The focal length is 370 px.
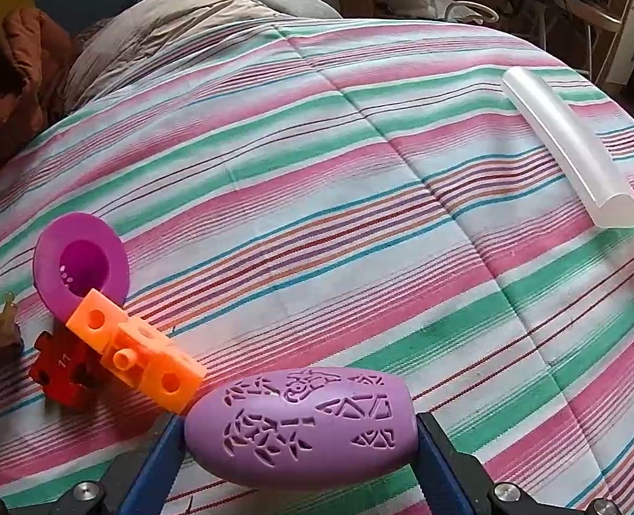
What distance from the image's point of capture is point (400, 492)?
11.2 cm

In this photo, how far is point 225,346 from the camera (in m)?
0.151

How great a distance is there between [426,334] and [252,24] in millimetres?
364

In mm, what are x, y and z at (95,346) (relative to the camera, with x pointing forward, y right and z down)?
(117, -83, 30)

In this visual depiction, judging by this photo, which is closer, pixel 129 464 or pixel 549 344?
pixel 129 464

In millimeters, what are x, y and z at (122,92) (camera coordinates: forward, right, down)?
(297, -181, -168)

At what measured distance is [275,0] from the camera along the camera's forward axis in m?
0.439

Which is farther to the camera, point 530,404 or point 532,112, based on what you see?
point 532,112

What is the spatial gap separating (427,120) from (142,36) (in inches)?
14.65

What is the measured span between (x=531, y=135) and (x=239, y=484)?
0.277m

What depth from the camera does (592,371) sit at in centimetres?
13.3

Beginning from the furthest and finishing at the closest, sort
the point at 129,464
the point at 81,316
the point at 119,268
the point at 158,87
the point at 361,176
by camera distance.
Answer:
the point at 158,87, the point at 361,176, the point at 119,268, the point at 81,316, the point at 129,464

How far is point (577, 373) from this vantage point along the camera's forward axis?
133 millimetres

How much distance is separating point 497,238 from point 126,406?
0.646 feet

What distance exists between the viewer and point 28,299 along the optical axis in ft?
0.564

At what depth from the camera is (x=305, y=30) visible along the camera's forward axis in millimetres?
323

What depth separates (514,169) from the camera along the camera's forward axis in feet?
0.681

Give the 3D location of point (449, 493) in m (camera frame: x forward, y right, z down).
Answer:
(0.069, 0.032, 0.053)

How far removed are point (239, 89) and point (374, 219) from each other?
0.164m

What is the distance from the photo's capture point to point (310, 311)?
15.8 cm

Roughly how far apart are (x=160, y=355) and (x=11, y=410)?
0.114 m

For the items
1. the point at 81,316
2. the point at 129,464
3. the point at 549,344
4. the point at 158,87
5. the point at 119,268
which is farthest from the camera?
the point at 158,87

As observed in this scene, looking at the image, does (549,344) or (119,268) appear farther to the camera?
(119,268)
